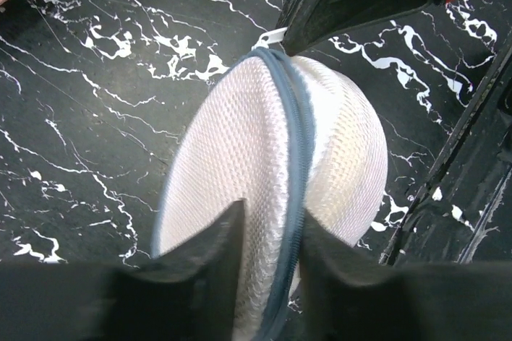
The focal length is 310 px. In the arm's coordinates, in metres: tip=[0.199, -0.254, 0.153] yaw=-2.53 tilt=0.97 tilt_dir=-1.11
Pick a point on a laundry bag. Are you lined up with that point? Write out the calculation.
Laundry bag: pixel (236, 160)
Going straight down, the gripper lands at: (268, 209)
Gap right in the image ≈ -0.016 m
Gap up in the image ≈ 0.022 m
Image right, in the arm's axes = (cos(yaw), sin(yaw)) = (cos(-2.53), sin(-2.53)) = (-0.819, -0.574)
Image up, in the arm's axes = (-sin(yaw), cos(yaw)) = (0.574, -0.819)
Move = gap right × image right + gap up × image up = -0.016 × (-0.819, -0.574) + 0.022 × (0.574, -0.819) = (0.026, -0.009) m
Goal = tip + move = (0.199, -0.254) + (0.026, -0.009) = (0.225, -0.263) m
Distance to move = √(0.026² + (-0.009)²) = 0.028 m
Lined up (within 0.02 m)? 0.028 ≥ 0.02, so no
